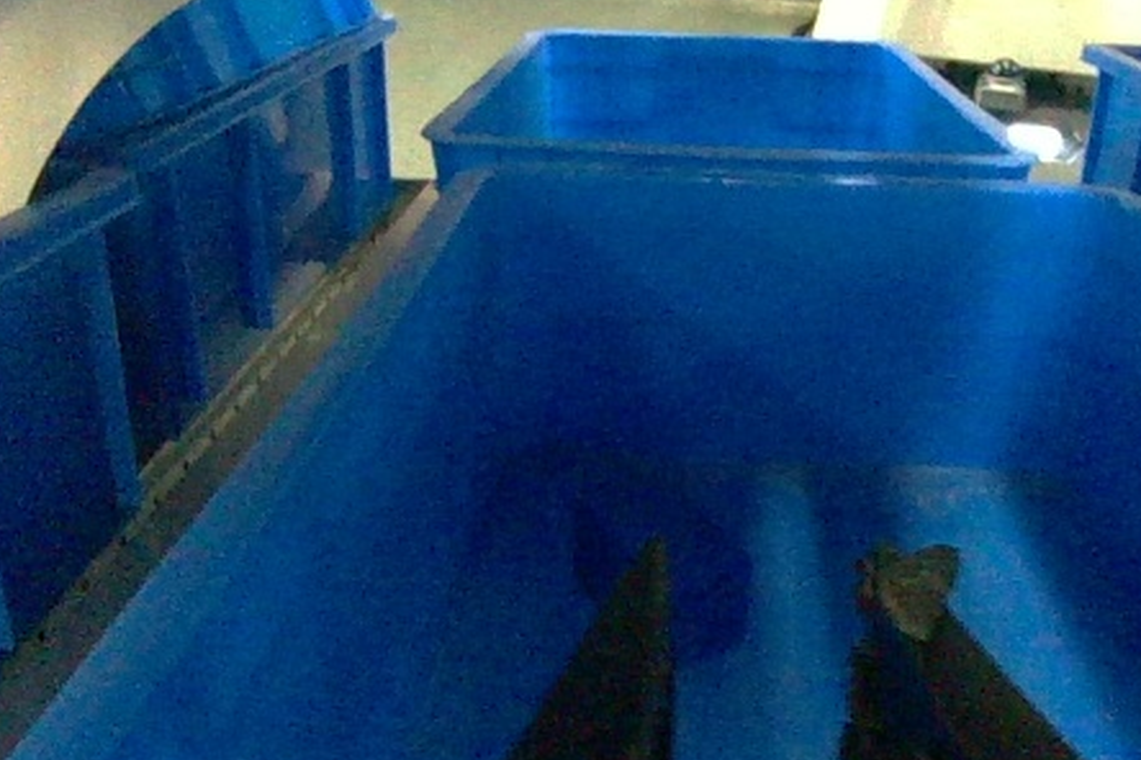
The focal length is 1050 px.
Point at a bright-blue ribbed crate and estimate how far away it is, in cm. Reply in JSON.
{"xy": [664, 103], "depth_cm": 93.5}
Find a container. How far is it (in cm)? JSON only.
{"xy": [263, 671], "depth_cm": 23.2}
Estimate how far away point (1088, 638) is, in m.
0.447
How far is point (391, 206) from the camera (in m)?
0.930
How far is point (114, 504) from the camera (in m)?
0.490
